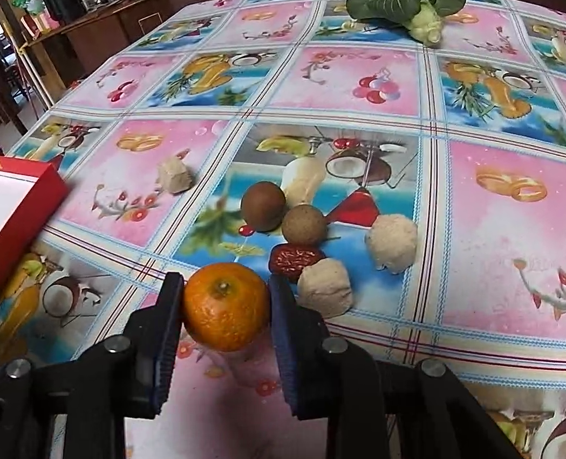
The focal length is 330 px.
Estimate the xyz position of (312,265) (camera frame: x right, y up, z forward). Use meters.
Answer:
(0.013, -0.015, 0.139)

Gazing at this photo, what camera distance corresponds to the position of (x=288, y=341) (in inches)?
3.39

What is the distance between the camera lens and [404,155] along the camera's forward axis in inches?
7.89

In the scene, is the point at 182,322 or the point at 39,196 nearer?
the point at 182,322

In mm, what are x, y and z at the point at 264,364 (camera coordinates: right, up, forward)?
(-6, -59, 137)

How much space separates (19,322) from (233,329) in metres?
0.167

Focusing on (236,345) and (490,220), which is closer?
(236,345)

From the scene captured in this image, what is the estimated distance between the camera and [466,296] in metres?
0.140

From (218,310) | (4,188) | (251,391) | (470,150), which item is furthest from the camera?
(4,188)

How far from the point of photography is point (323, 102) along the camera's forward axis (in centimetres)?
25.1

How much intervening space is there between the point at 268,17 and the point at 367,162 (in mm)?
338

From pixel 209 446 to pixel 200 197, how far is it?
0.148 metres

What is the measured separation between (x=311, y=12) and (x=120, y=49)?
1.257 meters

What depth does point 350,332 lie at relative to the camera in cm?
14.1

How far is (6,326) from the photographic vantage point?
15.9 centimetres

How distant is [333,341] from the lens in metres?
0.085

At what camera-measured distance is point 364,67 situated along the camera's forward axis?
27.9 cm

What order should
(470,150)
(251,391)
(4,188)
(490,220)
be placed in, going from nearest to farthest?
(251,391) < (490,220) < (470,150) < (4,188)

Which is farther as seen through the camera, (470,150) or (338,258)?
(470,150)

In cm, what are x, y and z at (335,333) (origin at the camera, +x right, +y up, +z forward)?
(2.4, -4.6, 14.2)

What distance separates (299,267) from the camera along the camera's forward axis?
14.7cm
